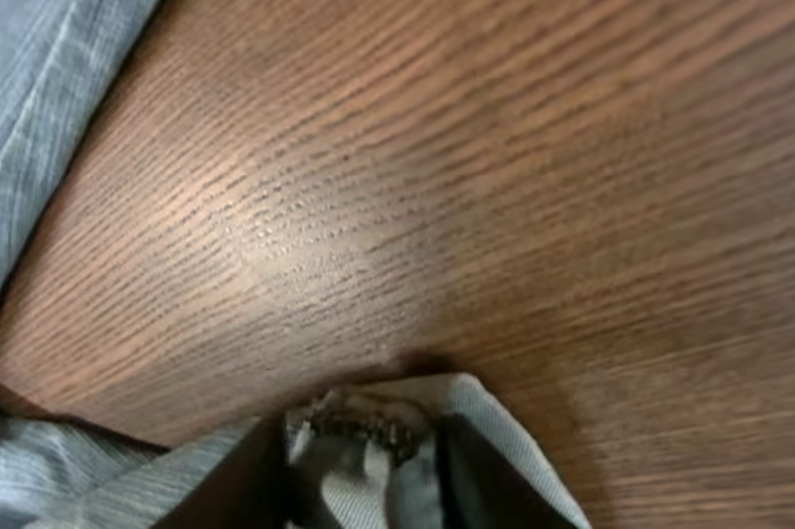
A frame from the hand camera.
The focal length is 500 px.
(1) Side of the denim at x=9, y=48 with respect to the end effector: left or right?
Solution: Left.
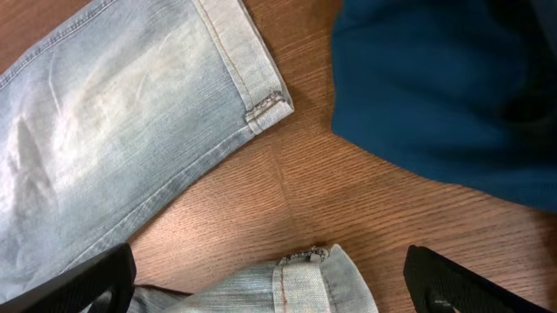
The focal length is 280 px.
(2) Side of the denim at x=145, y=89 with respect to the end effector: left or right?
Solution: Left.
